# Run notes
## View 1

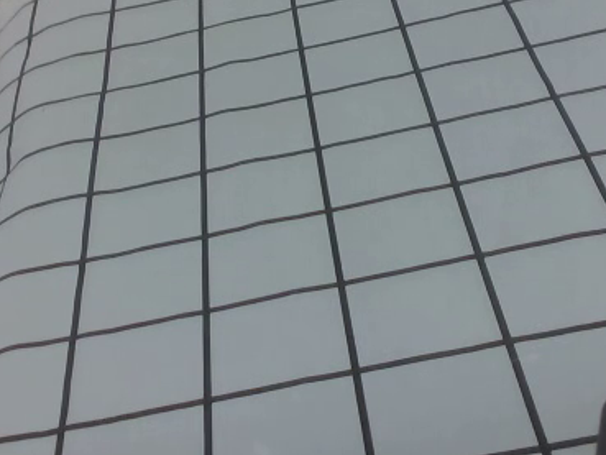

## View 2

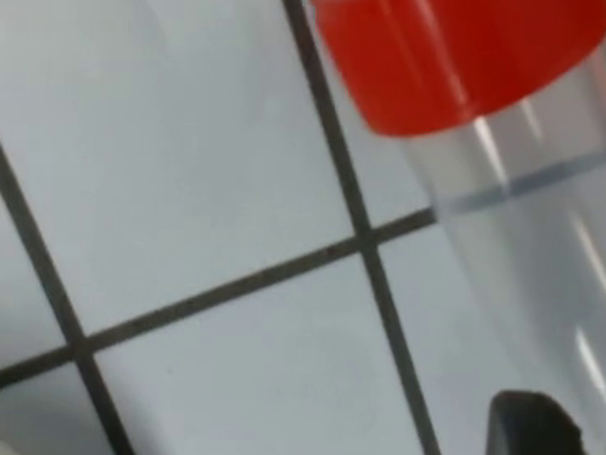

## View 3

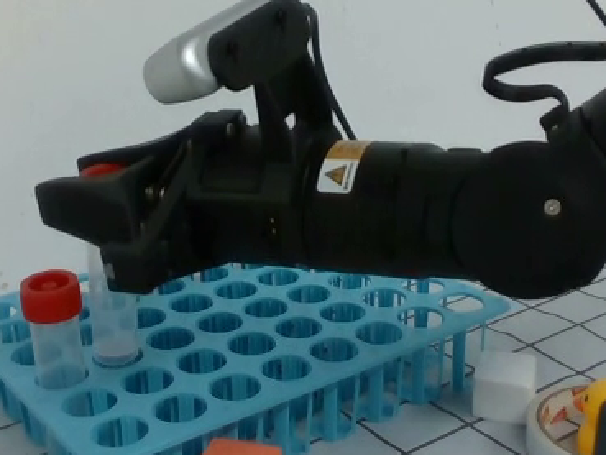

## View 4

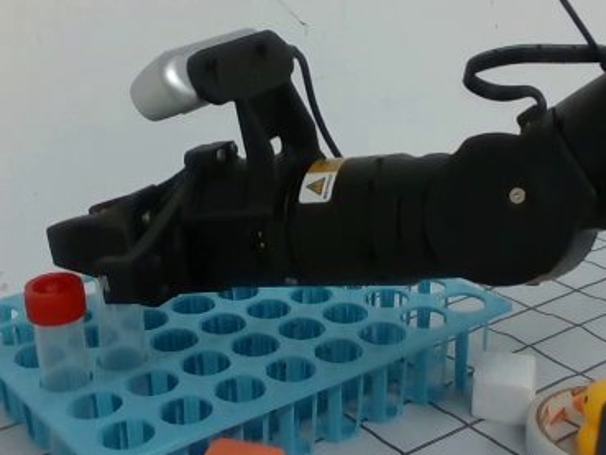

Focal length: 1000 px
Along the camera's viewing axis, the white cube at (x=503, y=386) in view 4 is 23.2 inches out.
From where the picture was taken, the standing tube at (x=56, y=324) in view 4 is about 19.6 inches away.
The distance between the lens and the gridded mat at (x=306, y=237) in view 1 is 14.7 inches.
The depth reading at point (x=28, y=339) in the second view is 5.4 inches.
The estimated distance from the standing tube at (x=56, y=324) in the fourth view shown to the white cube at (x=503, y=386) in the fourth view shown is 10.2 inches.
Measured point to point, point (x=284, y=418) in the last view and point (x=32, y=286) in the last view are 5.7 inches apart.
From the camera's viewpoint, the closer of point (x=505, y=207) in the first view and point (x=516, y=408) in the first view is point (x=516, y=408) in the first view.
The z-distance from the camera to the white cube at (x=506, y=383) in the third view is 23.1 inches.
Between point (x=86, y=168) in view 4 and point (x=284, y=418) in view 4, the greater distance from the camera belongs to point (x=86, y=168) in view 4.
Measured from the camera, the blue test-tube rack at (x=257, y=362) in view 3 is 21.2 inches away.
